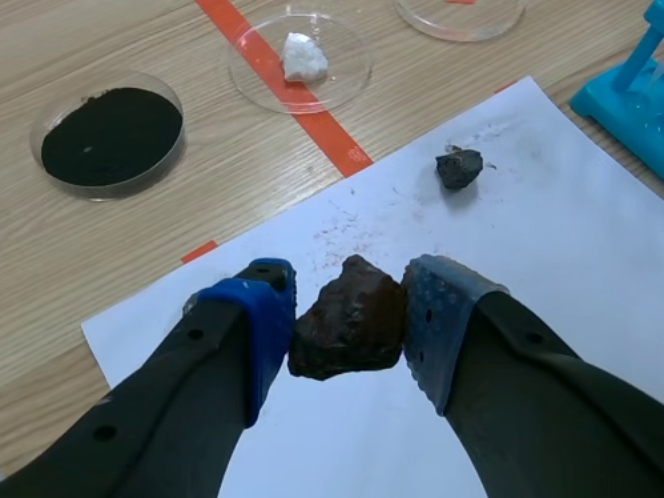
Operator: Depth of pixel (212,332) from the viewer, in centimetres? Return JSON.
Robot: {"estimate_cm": 9.5}
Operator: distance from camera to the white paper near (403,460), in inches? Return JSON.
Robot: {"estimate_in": 8.8}
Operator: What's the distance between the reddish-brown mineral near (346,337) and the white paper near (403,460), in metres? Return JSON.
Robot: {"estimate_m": 0.127}
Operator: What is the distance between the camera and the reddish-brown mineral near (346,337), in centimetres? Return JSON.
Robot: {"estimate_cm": 12.2}
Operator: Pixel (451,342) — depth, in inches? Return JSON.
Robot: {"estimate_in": 4.3}
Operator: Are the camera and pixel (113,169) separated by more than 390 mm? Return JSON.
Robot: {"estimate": false}
